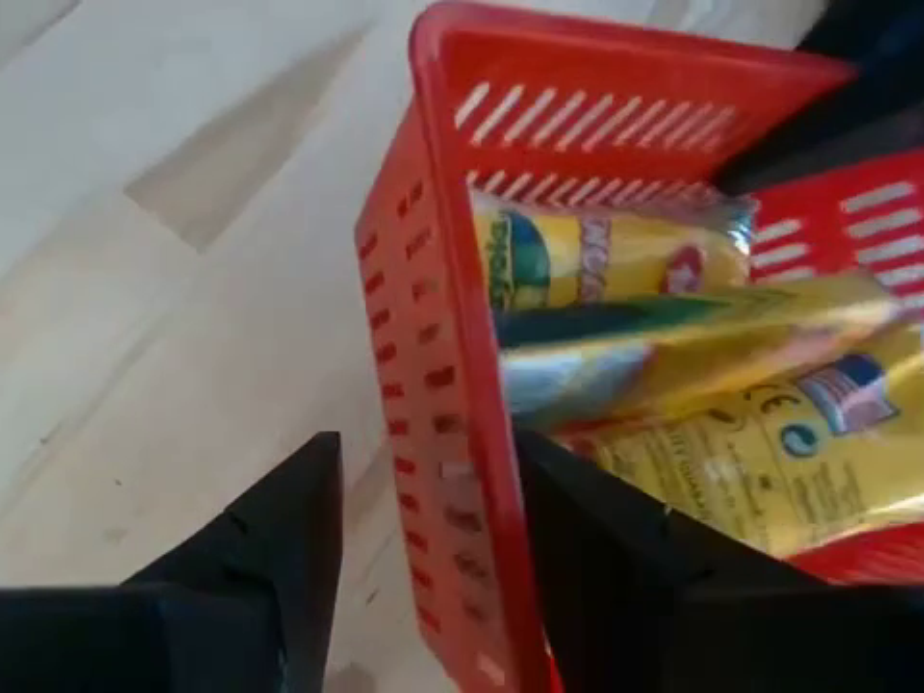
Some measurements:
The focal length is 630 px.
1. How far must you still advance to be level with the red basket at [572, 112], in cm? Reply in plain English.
Along the tool axis, the red basket at [572, 112] sits beyond the tool tip by 2.9cm.
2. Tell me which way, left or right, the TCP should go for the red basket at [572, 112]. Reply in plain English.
Aligning the TCP with the red basket at [572, 112] requires a shift to the right.
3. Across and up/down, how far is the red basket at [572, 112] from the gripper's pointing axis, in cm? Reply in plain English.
To center the red basket at [572, 112] on the tool axis, the gripper moves 2.6cm right and 5.6cm up.
